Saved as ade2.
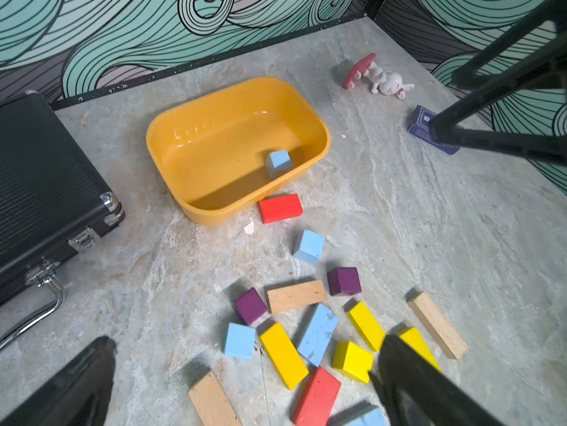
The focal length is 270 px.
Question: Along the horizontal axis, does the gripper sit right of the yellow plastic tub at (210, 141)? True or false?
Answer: true

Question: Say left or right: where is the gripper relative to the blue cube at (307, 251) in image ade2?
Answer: left

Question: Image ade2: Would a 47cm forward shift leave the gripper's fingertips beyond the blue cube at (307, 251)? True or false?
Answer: true

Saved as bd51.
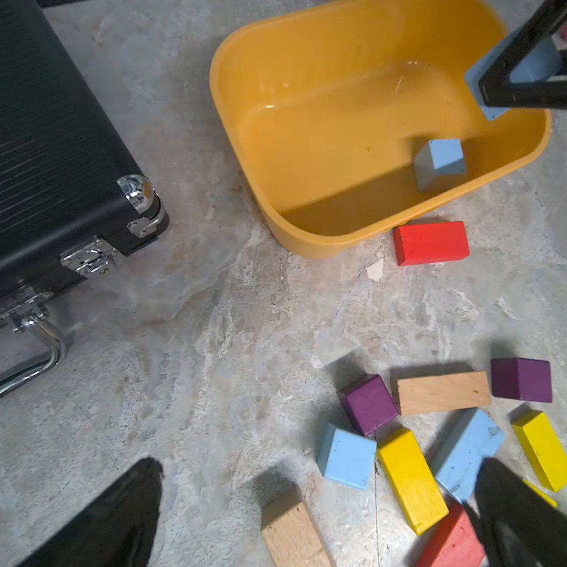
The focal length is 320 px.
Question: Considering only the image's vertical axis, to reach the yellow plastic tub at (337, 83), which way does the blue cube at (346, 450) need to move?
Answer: up

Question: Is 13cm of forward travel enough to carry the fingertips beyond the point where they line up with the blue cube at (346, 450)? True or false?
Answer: true

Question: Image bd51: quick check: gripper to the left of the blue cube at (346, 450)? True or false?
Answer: true

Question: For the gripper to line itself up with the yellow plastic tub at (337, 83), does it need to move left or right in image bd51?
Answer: right

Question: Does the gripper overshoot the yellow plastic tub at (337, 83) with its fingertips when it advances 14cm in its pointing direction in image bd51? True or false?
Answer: false

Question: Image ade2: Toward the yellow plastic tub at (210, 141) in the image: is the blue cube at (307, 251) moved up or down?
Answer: up

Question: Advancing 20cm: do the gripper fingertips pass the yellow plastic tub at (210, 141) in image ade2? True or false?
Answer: false

